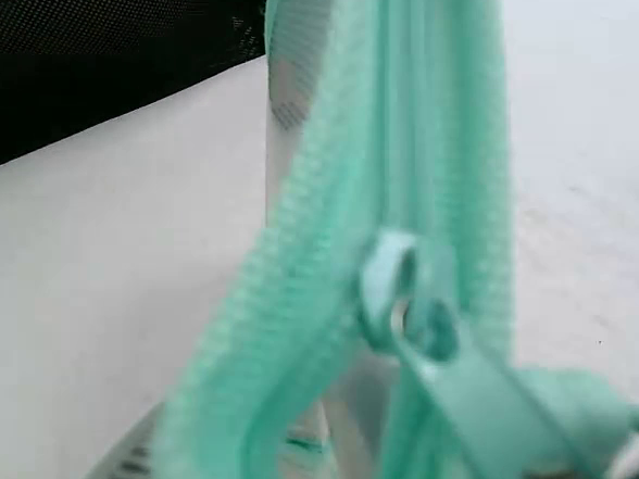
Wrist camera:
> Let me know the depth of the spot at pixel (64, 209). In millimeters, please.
284
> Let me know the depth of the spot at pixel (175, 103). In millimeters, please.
316
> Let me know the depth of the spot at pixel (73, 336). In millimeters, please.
244
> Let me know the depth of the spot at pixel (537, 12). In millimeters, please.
321
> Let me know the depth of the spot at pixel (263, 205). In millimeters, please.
269
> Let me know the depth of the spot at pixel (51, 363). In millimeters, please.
238
